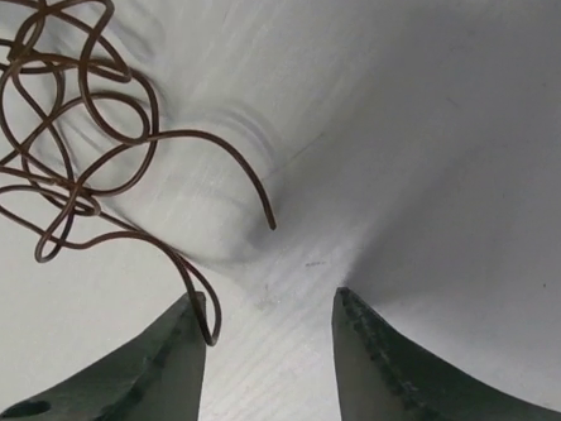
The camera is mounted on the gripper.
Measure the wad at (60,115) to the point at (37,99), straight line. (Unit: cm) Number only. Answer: 1.0
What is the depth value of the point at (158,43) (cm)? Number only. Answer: 13.4
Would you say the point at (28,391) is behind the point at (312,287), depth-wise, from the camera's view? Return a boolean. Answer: true
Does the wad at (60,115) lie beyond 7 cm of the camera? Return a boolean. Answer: true
